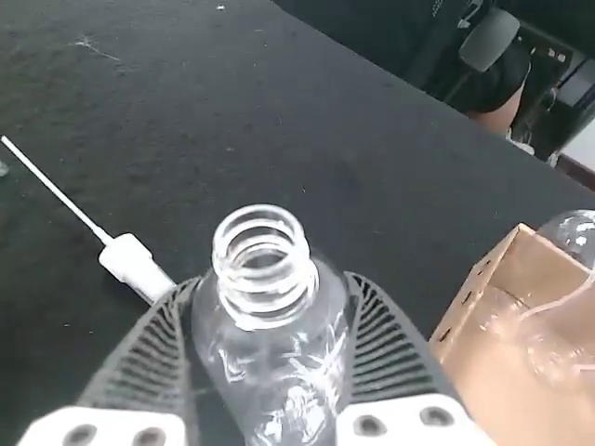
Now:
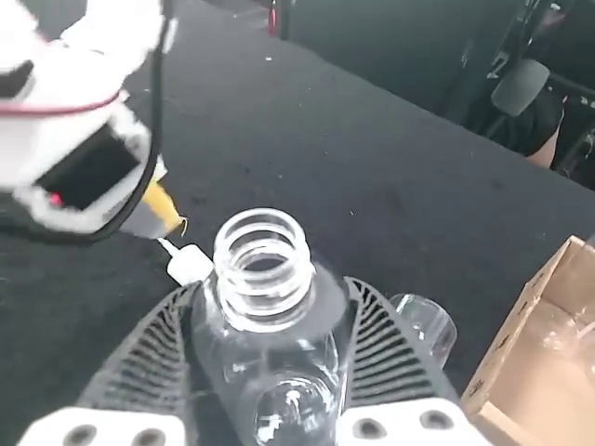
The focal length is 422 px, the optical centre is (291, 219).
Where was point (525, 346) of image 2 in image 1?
[468, 331]
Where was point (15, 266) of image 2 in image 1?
out of view
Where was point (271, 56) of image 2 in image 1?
[223, 5]
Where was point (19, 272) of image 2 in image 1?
out of view
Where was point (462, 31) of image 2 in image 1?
out of view
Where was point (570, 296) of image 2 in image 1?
[515, 280]
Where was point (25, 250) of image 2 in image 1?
out of view
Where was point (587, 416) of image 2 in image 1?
[522, 402]
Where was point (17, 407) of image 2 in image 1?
out of view
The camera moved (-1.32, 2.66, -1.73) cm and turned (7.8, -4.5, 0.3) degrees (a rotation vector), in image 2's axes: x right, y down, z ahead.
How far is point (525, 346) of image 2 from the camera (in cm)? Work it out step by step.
Same point in image 1: (468, 331)
Lens distortion: small
Corrected for the turn = (468, 331) rotated by (-7.8, 4.5, -0.3) degrees = (519, 400)
Shift in y = 400 - 346 = 54 px
Pixels from centre = 400 - 219 = 181 px
Depth = (focal length * move down - pixels from centre * move ahead) / shift = (422 * 2.66 - 181 * (-1.73)) / 54 = (1122.52 - (-313.13)) / 54 = 1435.65 / 54 = 26.6 cm
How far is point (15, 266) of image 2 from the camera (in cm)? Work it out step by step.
Same point in image 1: out of view, so can't triangulate
Depth ~ 27.6 cm
